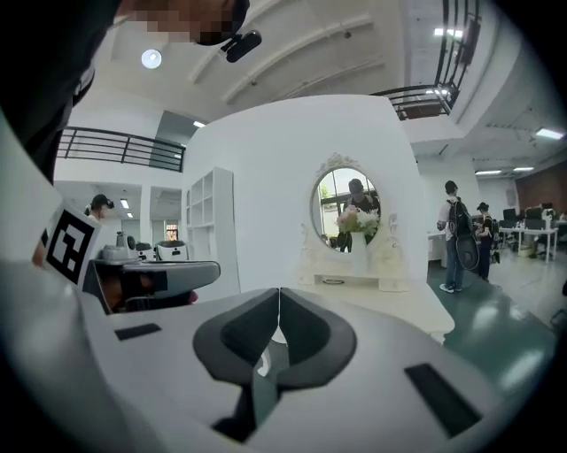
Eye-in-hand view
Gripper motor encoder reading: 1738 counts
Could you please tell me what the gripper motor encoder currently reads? The gripper motor encoder reads 1738 counts.
What's the camera's distance to the tabletop near column 390, row 301? Report lengths in inches. Return JSON. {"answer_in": 18.2}
I'd like the distance from the camera to the spot at pixel column 269, row 228. Report lengths in inches. Return JSON. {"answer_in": 44.2}
The spot at pixel column 268, row 138 — depth? Report lengths in inches. Return JSON. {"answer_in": 44.3}
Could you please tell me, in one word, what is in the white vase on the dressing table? Flowers
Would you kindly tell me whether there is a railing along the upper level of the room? Yes, there is a dark railing along the upper level.
Depth comparison between the spot at pixel column 189, row 163 and the spot at pixel column 349, row 249: which is farther? Return JSON. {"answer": "spot at pixel column 189, row 163"}
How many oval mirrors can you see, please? Just one
